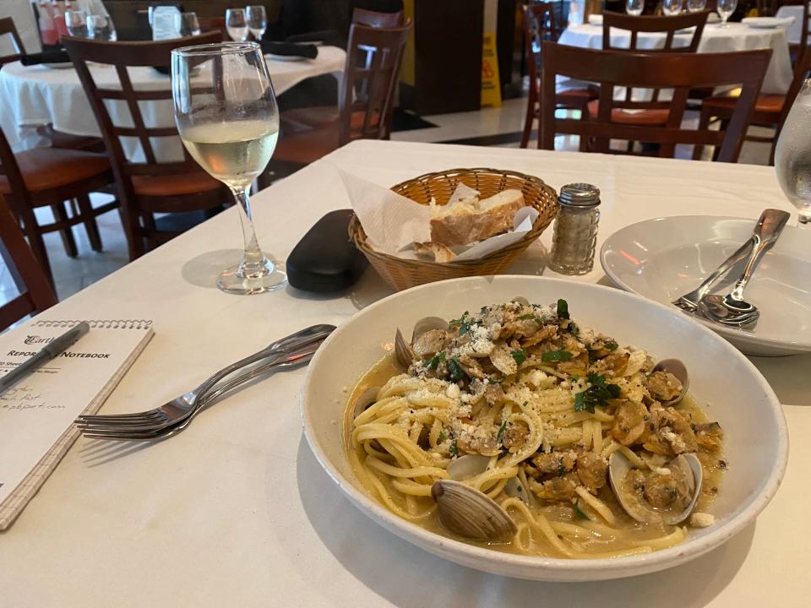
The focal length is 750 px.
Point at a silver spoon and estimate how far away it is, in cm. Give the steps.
Location: (735, 298)
Edges: (721, 323), (780, 210)
Apparent size = sqrt((780 - 721)^2 + (323 - 210)^2) = 127 px
True size: about 9.5 cm
Depth = focal length * true size / apparent size = 750 * 9.5 / 127 = 56.1 cm
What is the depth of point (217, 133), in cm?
58.6
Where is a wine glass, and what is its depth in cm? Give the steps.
Location: (231, 137)
Edges: (214, 44), (258, 292)
Apparent size = sqrt((258 - 214)^2 + (292 - 44)^2) = 252 px
True size: about 19.7 cm
Depth = focal length * true size / apparent size = 750 * 19.7 / 252 = 58.6 cm
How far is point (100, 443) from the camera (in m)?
0.456
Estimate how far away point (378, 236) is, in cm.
60.8
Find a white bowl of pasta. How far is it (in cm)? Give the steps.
Location: (541, 425)
Edges: (305, 391), (785, 455)
Apparent size = sqrt((785 - 305)^2 + (455 - 391)^2) = 484 px
True size: about 28.4 cm
Depth = focal length * true size / apparent size = 750 * 28.4 / 484 = 44.0 cm
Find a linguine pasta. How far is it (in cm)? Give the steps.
Location: (534, 431)
Edges: (351, 398), (720, 469)
Apparent size = sqrt((720 - 351)^2 + (469 - 398)^2) = 376 px
True size: about 21.9 cm
Depth = focal length * true size / apparent size = 750 * 21.9 / 376 = 43.7 cm
